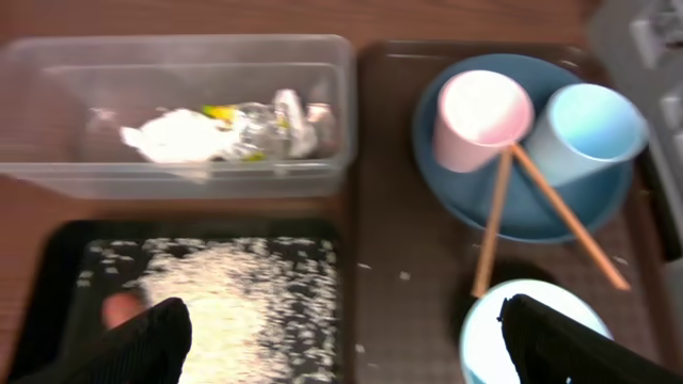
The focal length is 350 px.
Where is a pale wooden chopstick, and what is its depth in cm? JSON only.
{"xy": [596, 252], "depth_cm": 27.9}
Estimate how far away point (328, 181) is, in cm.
33.4
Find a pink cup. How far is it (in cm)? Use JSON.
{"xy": [485, 118], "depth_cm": 32.5}
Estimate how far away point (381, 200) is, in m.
0.360
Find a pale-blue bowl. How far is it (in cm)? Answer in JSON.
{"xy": [593, 195], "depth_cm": 32.7}
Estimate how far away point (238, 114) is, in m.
0.353
